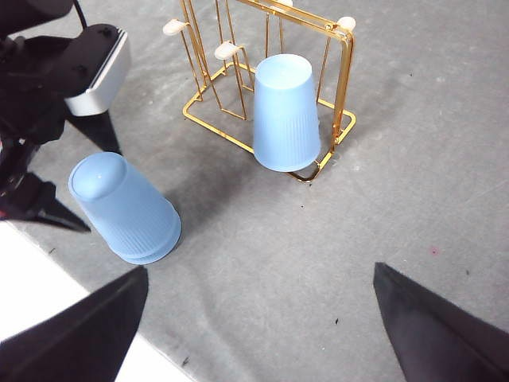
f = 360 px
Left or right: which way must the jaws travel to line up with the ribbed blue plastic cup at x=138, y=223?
left
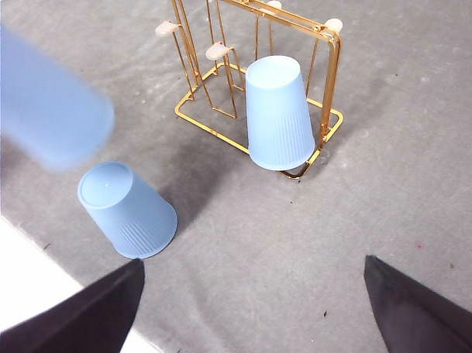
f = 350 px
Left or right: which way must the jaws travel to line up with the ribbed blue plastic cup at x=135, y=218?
left
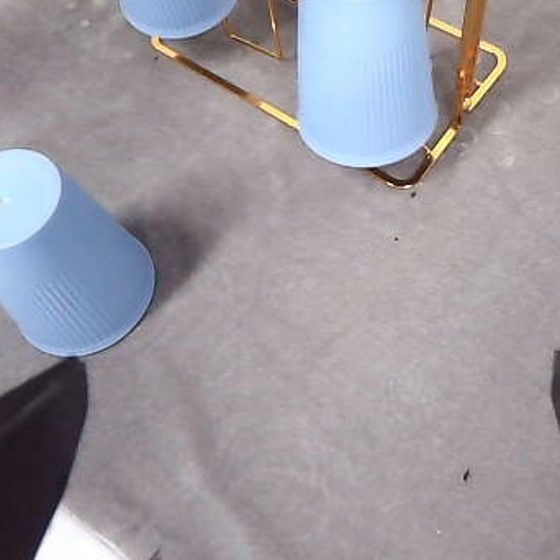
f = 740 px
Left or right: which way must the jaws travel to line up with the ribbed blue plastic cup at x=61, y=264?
left
